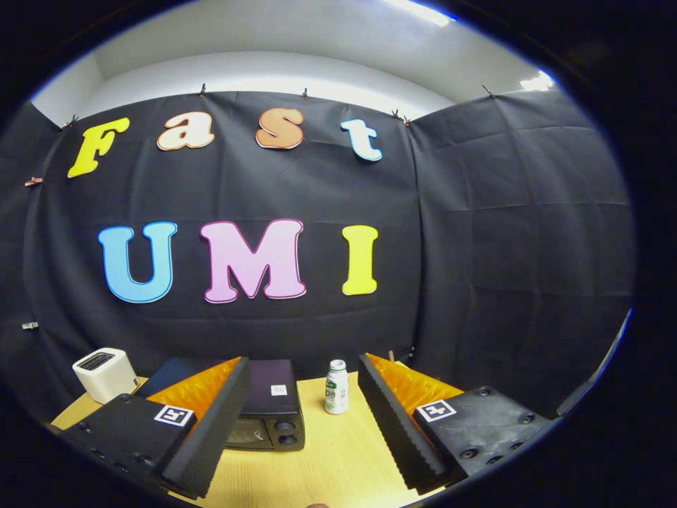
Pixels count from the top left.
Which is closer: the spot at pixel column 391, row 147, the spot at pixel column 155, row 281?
spot at pixel column 155, row 281
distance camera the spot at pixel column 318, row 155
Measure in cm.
90.7
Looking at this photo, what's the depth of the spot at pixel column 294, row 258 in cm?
82.7
